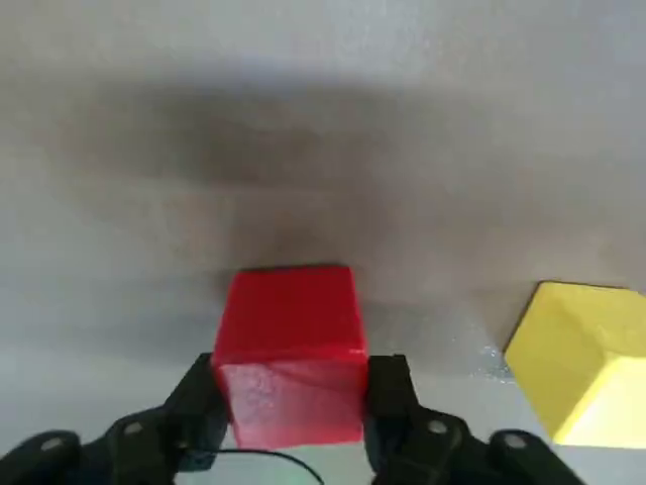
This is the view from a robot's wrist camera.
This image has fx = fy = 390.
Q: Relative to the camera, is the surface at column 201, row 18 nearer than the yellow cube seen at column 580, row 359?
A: yes
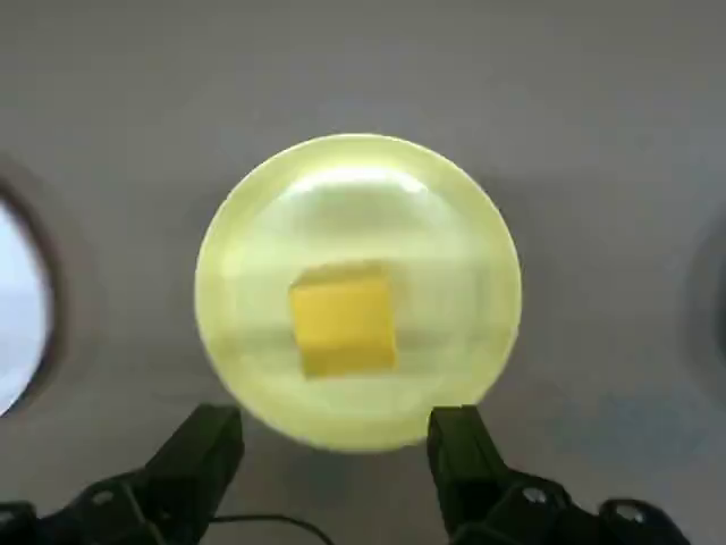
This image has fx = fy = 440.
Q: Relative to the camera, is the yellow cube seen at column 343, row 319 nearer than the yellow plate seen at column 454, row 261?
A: yes
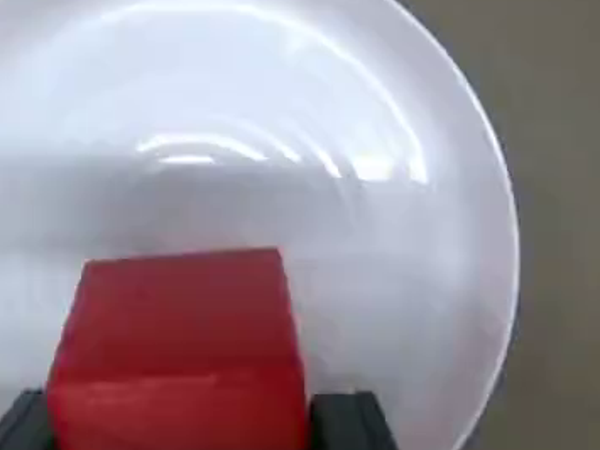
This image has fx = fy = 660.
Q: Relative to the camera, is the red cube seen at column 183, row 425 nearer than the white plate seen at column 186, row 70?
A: yes
